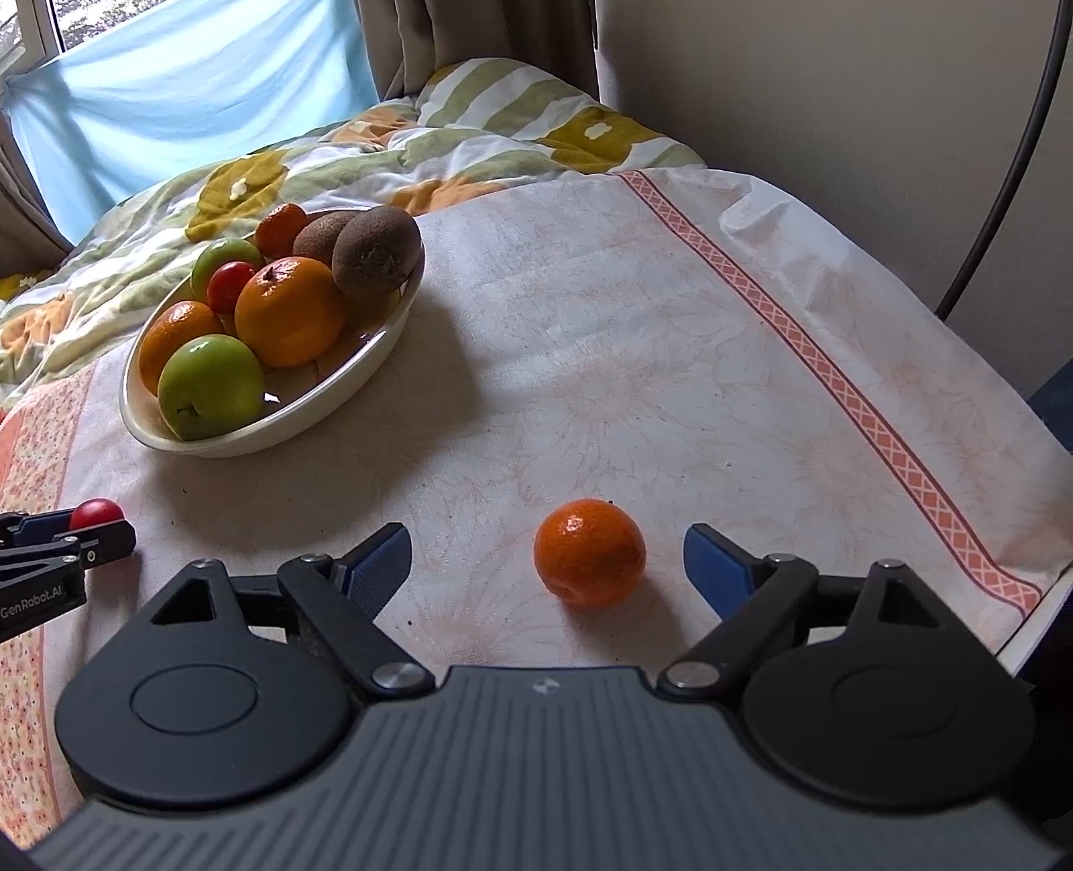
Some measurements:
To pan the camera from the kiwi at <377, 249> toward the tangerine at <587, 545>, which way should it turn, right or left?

right

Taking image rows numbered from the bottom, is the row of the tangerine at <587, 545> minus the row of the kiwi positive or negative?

negative

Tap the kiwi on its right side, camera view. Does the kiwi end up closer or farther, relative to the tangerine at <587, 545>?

farther

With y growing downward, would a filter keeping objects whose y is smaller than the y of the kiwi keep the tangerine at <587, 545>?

no

